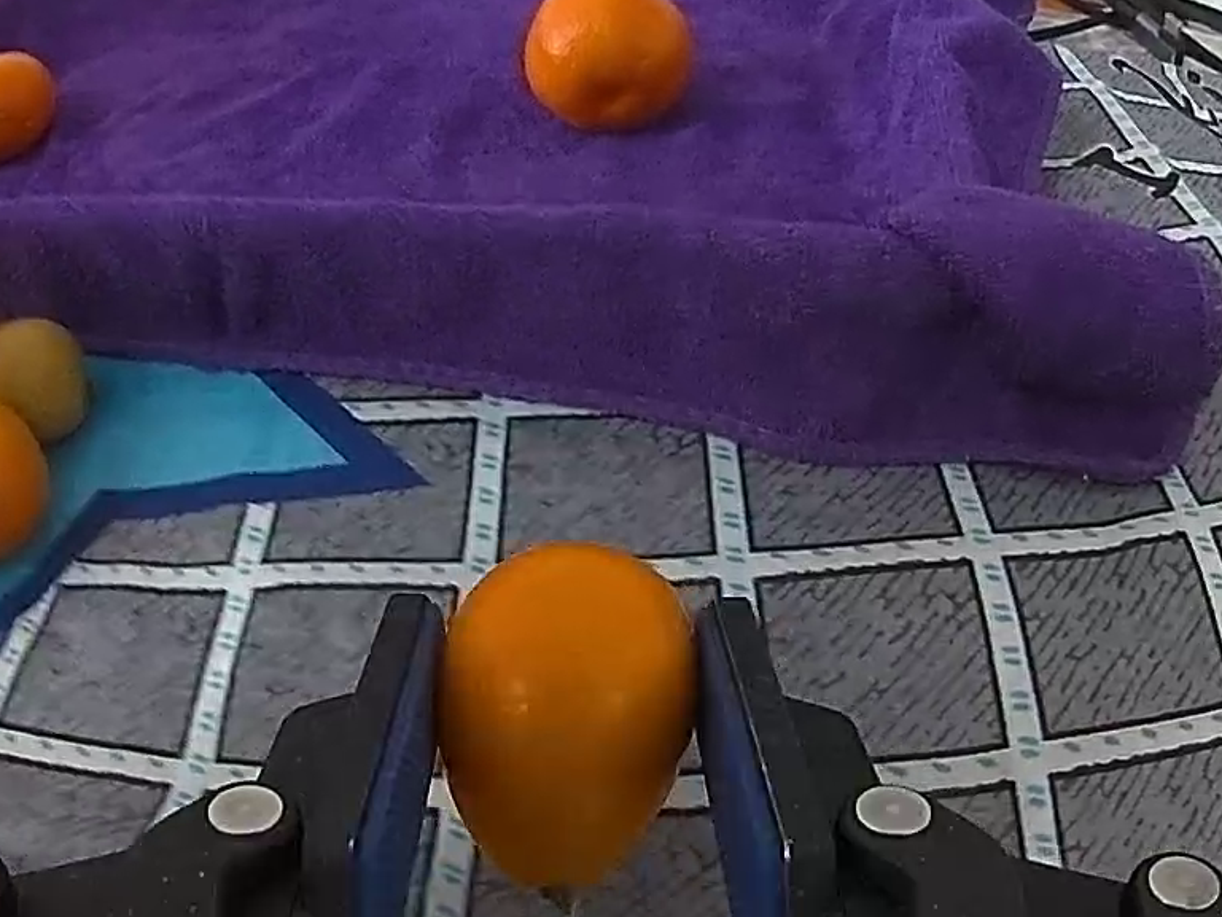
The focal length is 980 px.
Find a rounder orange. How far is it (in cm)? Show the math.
Location: (607, 50)
Opposite edges: (524, 50), (692, 50)
Span in pixels = 692 - 524 = 168 px
Real span ≈ 4.2 cm
Distance from the camera = focal length * real span / span in pixels = 980 * 4.2 / 168 = 24.5 cm
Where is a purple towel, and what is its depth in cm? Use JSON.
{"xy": [306, 156], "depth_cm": 25.6}
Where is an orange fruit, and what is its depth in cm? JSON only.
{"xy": [570, 667], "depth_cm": 10.1}
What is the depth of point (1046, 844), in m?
0.12
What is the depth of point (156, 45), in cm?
32.9
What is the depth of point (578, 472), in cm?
17.8
